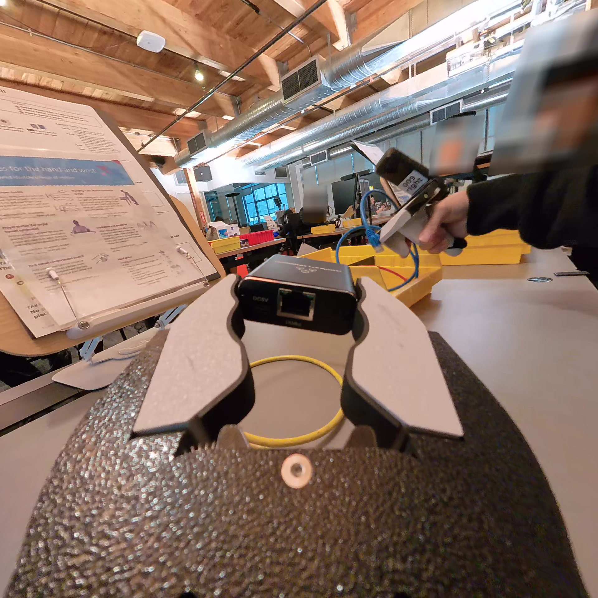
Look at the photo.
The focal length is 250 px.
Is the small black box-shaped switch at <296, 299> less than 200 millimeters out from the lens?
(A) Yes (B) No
(A)
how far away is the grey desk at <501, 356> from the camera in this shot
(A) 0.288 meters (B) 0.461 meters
(A)
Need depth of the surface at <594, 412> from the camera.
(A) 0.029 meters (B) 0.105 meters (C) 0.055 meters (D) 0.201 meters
(D)
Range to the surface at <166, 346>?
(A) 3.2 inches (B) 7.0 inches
(A)
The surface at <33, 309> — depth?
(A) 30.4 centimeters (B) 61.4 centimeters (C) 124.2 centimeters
(A)
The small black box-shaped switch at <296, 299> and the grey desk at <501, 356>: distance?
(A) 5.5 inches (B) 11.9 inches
(B)
